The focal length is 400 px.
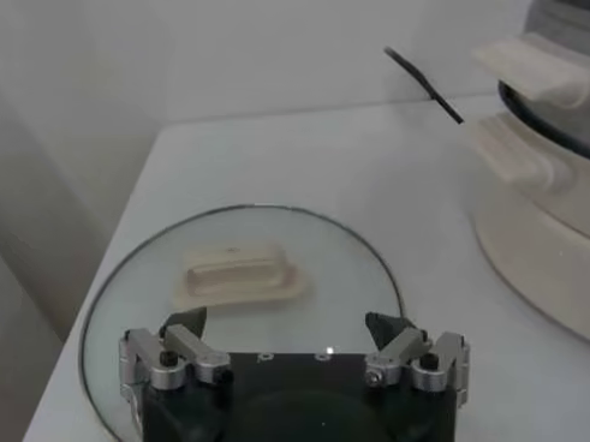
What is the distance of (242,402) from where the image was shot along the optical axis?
134 millimetres

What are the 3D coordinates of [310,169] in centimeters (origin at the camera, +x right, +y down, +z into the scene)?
(1.9, -6.7, 52.0)

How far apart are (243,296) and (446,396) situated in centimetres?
20.2

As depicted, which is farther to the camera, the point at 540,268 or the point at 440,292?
the point at 440,292

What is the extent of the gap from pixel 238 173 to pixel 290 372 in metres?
0.395

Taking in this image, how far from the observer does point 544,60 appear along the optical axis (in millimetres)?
255

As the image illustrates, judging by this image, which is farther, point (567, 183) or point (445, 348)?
point (567, 183)

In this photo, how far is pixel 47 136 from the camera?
0.630 metres

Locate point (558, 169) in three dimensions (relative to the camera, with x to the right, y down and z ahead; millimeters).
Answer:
(175, -34, 275)

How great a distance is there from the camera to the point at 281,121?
62.9cm

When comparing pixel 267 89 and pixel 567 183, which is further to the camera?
pixel 267 89

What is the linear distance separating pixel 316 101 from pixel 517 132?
385 mm

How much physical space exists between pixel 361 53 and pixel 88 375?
549mm

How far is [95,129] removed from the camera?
24.90 inches

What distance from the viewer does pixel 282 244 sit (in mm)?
408

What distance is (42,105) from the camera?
0.596 metres

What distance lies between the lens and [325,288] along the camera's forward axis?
36.4cm

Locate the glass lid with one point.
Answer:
(242, 282)
